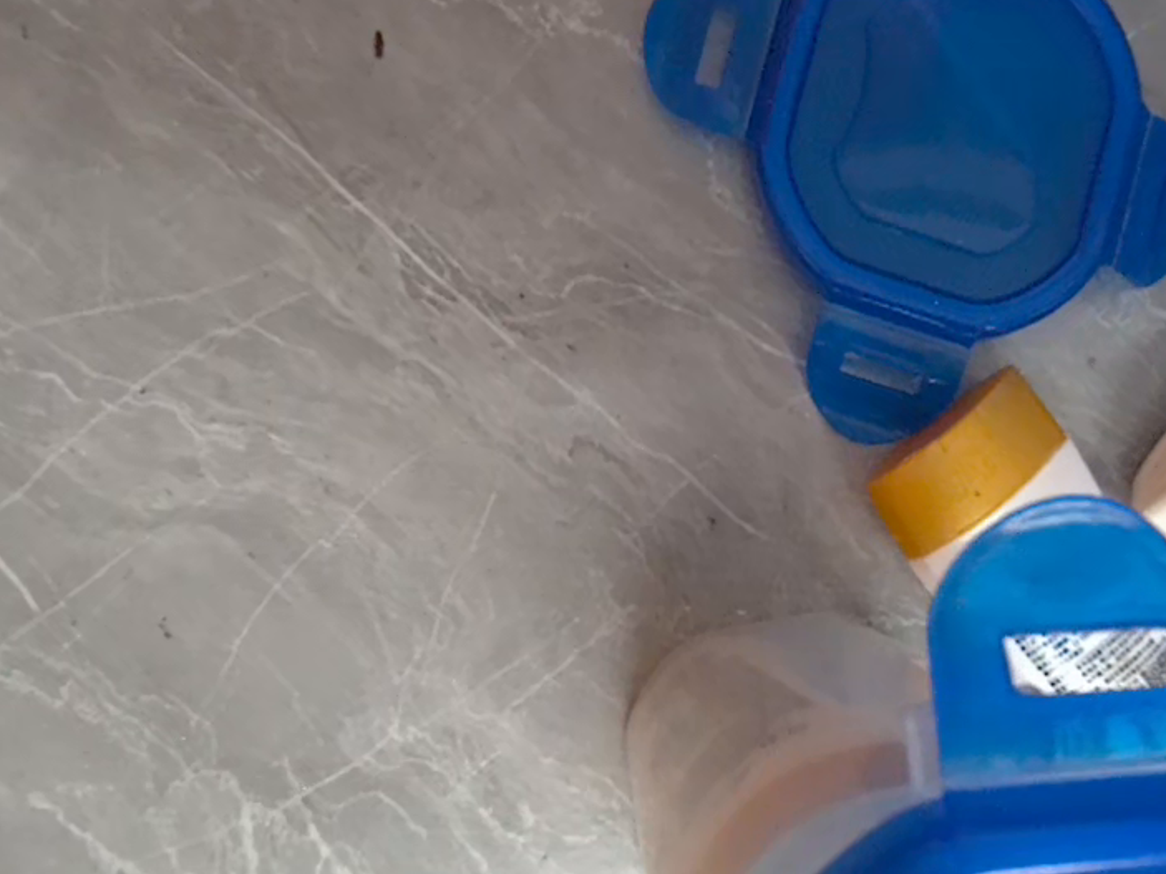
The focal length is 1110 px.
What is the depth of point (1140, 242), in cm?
25.2
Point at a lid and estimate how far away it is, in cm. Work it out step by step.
Location: (926, 87)
Edges: (770, 213), (1120, 33)
Span in the image = √((1120 − 770)² + (213 − 33)²) = 394 px
Real span ≈ 8.5 cm
Depth = focal length × real span / span in the image = 1110 × 8.5 / 394 = 23.9 cm
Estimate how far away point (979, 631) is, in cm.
10.6
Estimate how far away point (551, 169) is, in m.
0.24
